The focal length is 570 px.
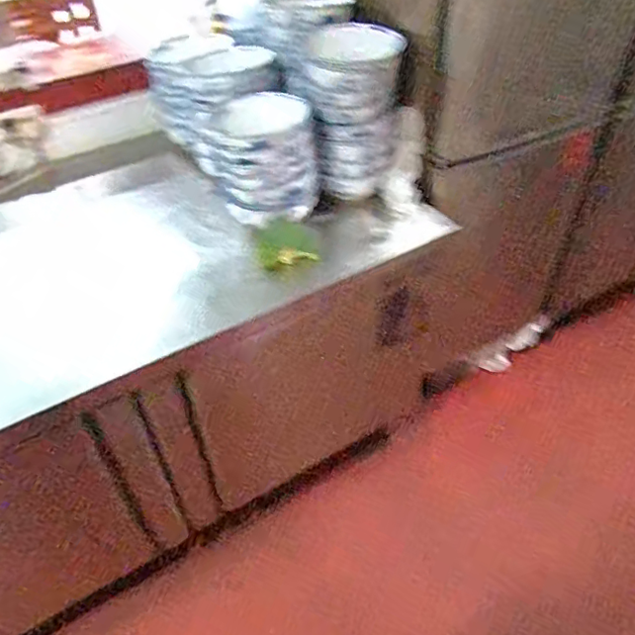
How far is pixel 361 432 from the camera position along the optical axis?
54.50 inches

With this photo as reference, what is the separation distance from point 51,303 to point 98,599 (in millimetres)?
647

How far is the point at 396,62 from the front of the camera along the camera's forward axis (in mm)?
1115

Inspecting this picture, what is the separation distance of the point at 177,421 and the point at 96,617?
15.74 inches

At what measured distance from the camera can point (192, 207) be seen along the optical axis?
4.500 ft

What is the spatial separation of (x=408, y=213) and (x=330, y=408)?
0.477 metres

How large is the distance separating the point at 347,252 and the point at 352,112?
0.302m

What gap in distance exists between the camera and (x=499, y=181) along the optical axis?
1341 millimetres

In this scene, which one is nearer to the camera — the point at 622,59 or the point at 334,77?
the point at 334,77

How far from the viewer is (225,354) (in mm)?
1121

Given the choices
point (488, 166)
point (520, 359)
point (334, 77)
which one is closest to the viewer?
point (334, 77)

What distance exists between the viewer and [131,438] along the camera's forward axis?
1081mm

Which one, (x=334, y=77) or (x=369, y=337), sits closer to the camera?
(x=334, y=77)

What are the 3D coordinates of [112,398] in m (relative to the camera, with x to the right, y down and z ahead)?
(-0.371, 0.146, 1.028)

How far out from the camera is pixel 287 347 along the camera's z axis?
47.43 inches

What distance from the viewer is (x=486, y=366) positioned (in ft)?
6.579

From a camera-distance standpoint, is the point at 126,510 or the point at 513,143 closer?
the point at 126,510

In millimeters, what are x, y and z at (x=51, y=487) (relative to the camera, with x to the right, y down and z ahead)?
(-475, 303, 1018)

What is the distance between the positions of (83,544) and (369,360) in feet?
2.318

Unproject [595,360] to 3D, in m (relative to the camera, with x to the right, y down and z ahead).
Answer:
(0.926, 0.143, 1.891)

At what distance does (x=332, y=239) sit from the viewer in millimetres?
1260

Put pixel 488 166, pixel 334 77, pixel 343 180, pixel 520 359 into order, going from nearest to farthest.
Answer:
pixel 334 77 < pixel 343 180 < pixel 488 166 < pixel 520 359

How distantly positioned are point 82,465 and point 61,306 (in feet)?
1.478
